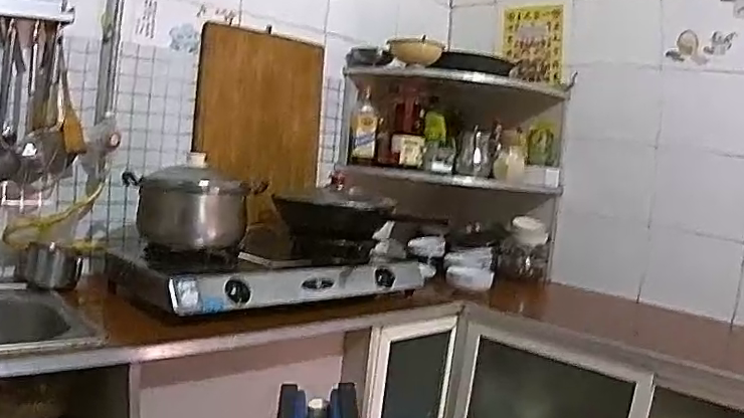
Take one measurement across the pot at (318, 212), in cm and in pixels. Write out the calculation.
Actual size: about 28.7 cm
Edge pixels: (278, 210), (392, 215)
Size in pixels = sqrt((392 - 278)^2 + (215 - 210)^2) = 114 px
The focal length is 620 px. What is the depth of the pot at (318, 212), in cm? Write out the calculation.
Distance = focal length * actual size / size in pixels = 620 * 28.7 / 114 = 156.1 cm
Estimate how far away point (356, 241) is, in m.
1.570
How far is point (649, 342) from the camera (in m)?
1.303
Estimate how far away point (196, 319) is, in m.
1.216
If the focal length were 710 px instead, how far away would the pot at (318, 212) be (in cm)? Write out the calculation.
Distance = focal length * actual size / size in pixels = 710 * 28.7 / 114 = 178.7 cm
